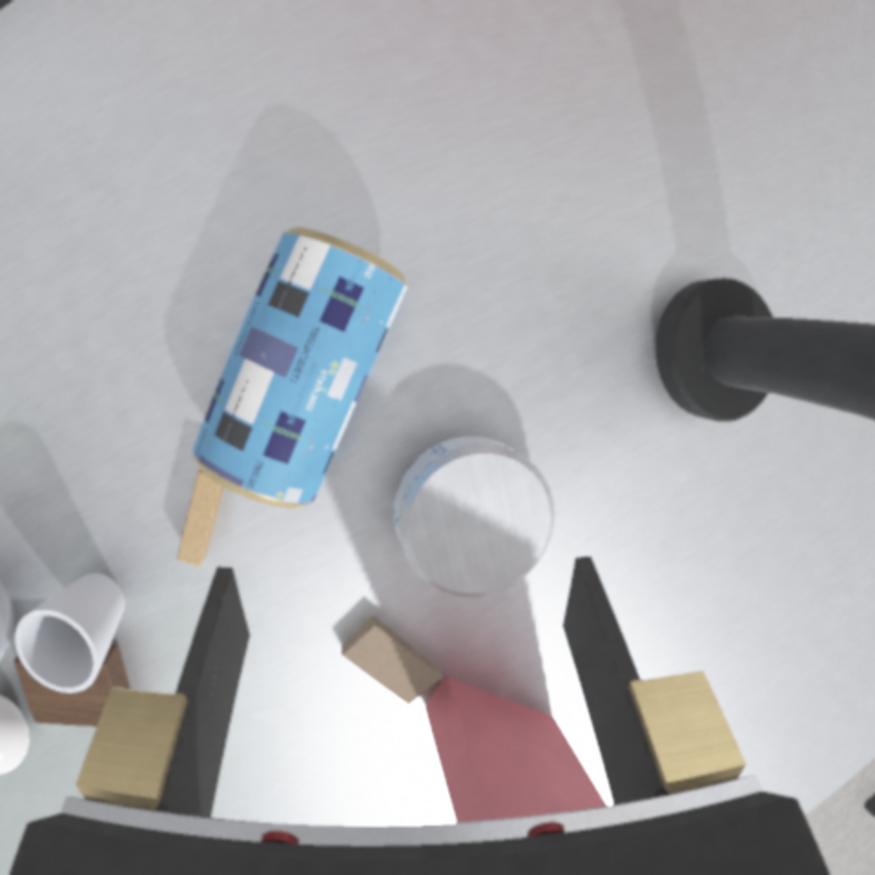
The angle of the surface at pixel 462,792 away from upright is 0 degrees.
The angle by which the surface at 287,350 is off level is 11 degrees.
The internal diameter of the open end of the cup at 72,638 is 4.3 centimetres.
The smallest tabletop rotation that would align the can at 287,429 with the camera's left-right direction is 65 degrees.
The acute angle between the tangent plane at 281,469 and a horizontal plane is 21 degrees.
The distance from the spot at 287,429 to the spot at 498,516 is 12.1 centimetres.
